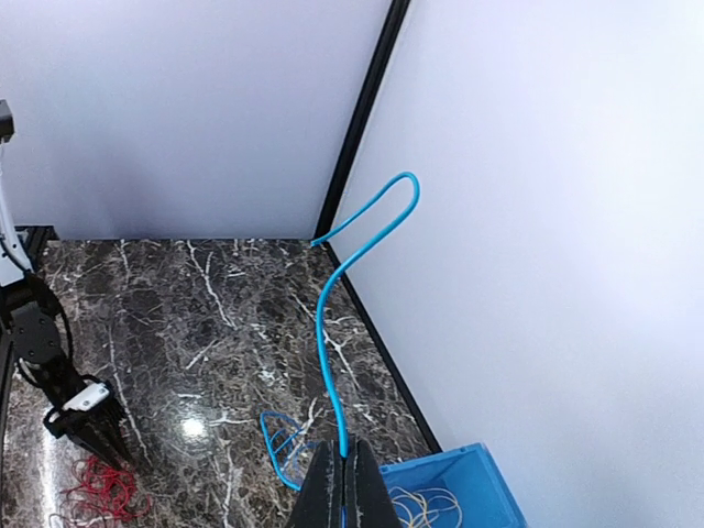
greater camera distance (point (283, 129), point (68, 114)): Point (283, 129)
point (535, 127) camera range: 0.457 m
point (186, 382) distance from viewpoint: 0.573 m
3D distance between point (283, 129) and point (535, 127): 0.558 m
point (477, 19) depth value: 0.523 m
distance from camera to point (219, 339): 0.664 m
